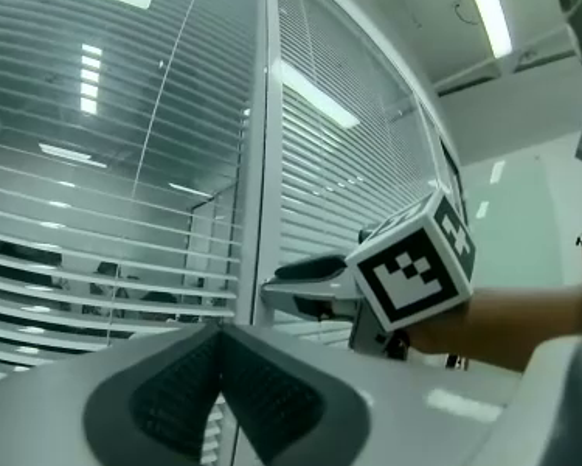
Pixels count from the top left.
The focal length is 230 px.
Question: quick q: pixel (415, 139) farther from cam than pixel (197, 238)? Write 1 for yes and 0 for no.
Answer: 1

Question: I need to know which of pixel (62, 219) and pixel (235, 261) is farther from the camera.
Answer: pixel (235, 261)

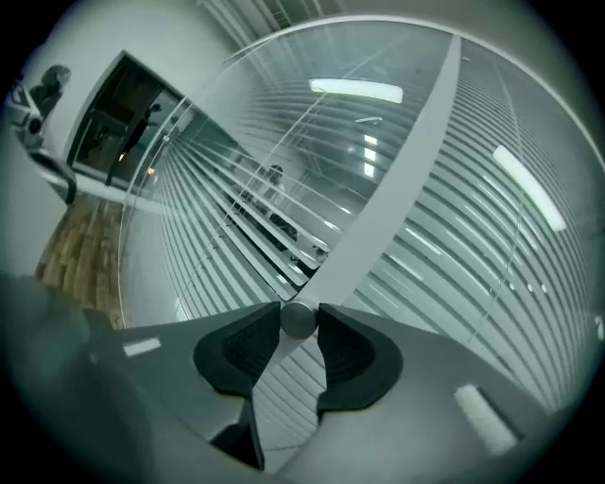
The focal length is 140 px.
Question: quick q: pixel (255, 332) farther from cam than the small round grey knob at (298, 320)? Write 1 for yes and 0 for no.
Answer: 0

